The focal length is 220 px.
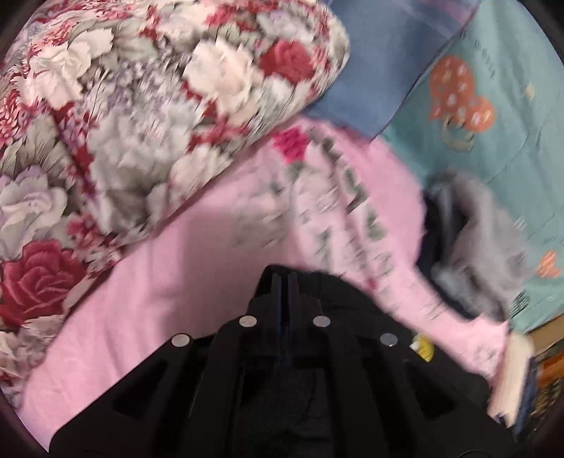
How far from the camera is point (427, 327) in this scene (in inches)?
9.51

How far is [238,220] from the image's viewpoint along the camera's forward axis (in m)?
0.206

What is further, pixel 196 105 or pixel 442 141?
pixel 442 141

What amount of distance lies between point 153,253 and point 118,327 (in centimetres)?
7.2

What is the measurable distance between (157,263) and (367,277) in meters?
0.219

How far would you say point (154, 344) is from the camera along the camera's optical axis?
0.421ft

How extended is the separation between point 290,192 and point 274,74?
0.129 metres

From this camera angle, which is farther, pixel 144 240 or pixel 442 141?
pixel 442 141

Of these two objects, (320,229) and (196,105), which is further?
(320,229)

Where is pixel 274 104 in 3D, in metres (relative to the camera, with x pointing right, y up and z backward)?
(-0.008, 0.117, -0.190)

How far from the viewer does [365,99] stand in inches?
11.40

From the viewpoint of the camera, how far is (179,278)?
0.163 metres

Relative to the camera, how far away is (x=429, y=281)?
25.4cm

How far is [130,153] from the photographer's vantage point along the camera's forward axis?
0.336 feet

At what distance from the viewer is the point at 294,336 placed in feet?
0.237

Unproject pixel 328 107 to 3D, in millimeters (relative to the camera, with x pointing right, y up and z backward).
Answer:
(75, 186, -306)

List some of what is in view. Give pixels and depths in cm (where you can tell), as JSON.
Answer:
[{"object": "black pants", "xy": [353, 299]}, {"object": "blue pillow", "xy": [381, 60], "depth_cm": 24.4}, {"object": "rolled floral quilt", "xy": [123, 123], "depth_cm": 9.4}]

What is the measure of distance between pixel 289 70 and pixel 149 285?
0.238 m
